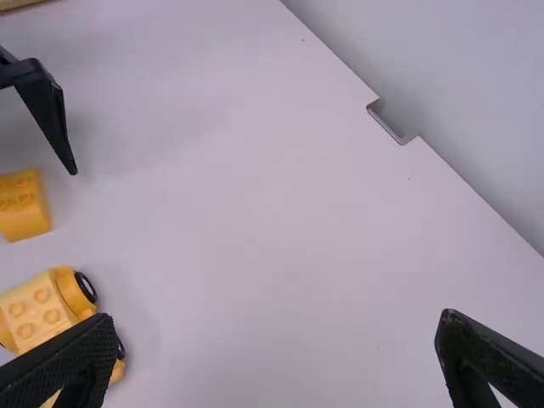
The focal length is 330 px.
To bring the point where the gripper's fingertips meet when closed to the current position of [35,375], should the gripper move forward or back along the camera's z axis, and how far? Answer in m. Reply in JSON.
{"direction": "back", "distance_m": 0.030}

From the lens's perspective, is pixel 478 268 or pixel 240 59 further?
pixel 240 59

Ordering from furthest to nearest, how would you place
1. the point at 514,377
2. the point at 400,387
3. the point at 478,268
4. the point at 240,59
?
the point at 240,59 → the point at 478,268 → the point at 400,387 → the point at 514,377

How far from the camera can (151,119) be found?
343 millimetres

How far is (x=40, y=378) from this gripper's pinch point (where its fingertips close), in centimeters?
5.5

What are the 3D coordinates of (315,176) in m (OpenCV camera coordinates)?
(0.044, -0.033, 0.344)

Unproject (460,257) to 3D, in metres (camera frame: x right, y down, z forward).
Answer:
(0.186, 0.050, 0.329)

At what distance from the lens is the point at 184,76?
373mm

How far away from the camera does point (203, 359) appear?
257 mm

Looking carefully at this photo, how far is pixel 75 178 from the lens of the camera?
0.303m

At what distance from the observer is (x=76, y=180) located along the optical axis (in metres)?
0.303

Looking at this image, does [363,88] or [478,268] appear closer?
[478,268]

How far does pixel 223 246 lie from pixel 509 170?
1.006 ft

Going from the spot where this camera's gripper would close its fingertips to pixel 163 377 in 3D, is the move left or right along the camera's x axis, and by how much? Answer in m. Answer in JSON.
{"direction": "left", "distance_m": 0.083}

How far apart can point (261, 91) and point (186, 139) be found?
0.107 meters

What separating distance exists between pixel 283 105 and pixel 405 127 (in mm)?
165

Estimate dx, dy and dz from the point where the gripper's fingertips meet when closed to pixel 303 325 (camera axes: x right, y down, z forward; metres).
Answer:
(0.024, 0.063, 0.184)

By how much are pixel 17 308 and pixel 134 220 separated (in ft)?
0.348

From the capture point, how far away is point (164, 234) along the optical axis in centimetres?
29.4

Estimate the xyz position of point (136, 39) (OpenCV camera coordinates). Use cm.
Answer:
(-15.9, -19.7, 38.5)

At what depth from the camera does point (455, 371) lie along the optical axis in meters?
0.085

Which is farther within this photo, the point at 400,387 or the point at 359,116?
the point at 359,116

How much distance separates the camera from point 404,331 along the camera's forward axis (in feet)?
0.950

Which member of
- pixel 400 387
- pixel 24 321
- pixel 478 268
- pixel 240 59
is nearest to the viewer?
pixel 24 321

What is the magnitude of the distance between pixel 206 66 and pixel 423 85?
24.9 cm

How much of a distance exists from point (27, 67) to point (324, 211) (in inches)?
10.30

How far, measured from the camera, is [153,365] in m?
0.251
